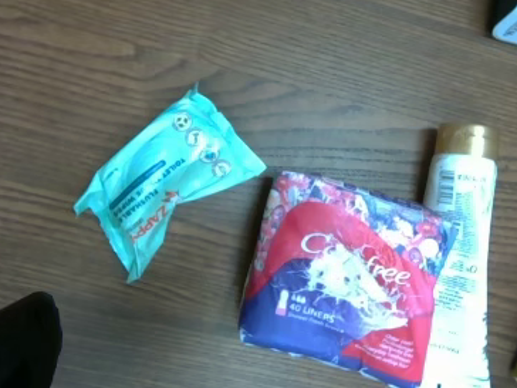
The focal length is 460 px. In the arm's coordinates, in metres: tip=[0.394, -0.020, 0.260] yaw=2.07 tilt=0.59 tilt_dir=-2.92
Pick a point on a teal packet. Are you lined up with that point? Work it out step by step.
Teal packet: at (188, 159)
Going straight down, the gripper lands at: (227, 237)
Gap right in the image ≈ -0.031 m
Gap up in the image ≈ 0.057 m
Image right, in the arm's axes = (cos(yaw), sin(yaw)) = (cos(2.07), sin(2.07)) = (-0.479, 0.878)
Image up, in the arm's axes = (-sin(yaw), cos(yaw)) = (-0.878, -0.479)
Move = gap right × image right + gap up × image up = -0.031 × (-0.479, 0.878) + 0.057 × (-0.878, -0.479) = (-0.035, -0.055) m
Goal = tip + move = (0.394, -0.020) + (-0.035, -0.055) = (0.359, -0.075) m
Length of the move = √((-0.035)² + (-0.055)²) = 0.065 m
Lined up (within 0.02 m)? 0.065 ≥ 0.02, so no
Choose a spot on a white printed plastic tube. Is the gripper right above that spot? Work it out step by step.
White printed plastic tube: at (463, 166)
Going straight down, the gripper lands at: (227, 237)
Gap right in the image ≈ 0.169 m
Gap up in the image ≈ 0.053 m
Image right, in the arm's axes = (cos(yaw), sin(yaw)) = (cos(2.07), sin(2.07)) = (-0.479, 0.878)
Image up, in the arm's axes = (-sin(yaw), cos(yaw)) = (-0.878, -0.479)
Move = gap right × image right + gap up × image up = 0.169 × (-0.479, 0.878) + 0.053 × (-0.878, -0.479) = (-0.127, 0.123) m
Goal = tip + move = (0.394, -0.020) + (-0.127, 0.123) = (0.267, 0.103) m
Length of the move = √((-0.127)² + 0.123²) = 0.177 m
Lined up (within 0.02 m)? 0.177 ≥ 0.02, so no
